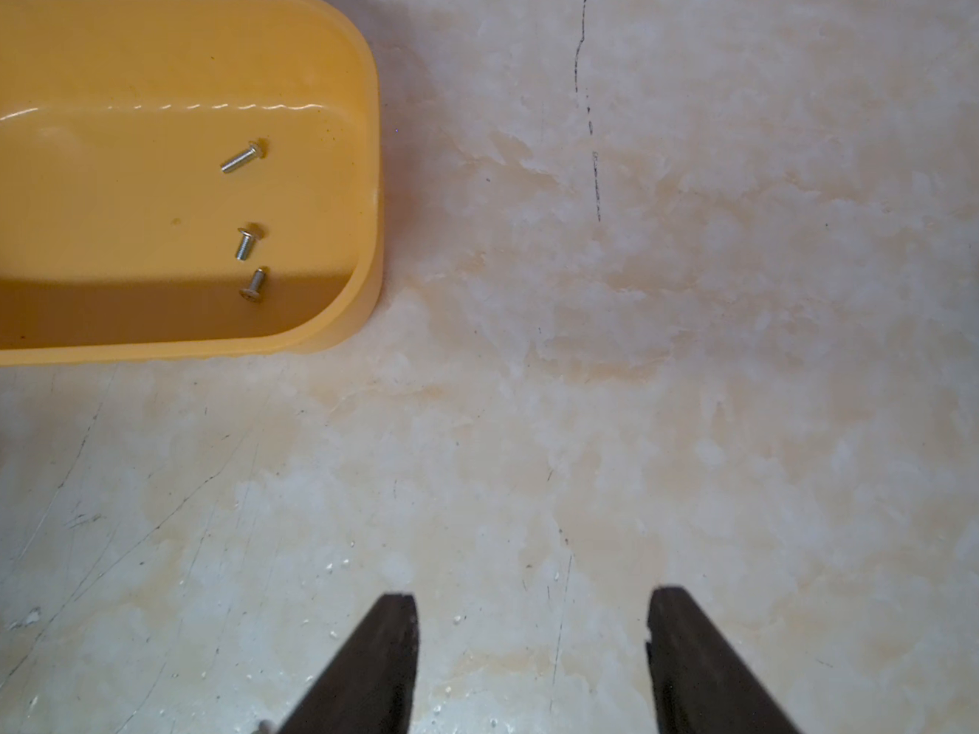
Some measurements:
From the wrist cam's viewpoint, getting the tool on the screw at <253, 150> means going up.
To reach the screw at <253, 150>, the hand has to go left.
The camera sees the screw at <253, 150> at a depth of 0.283 metres.
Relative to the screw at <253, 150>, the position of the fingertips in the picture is lower.
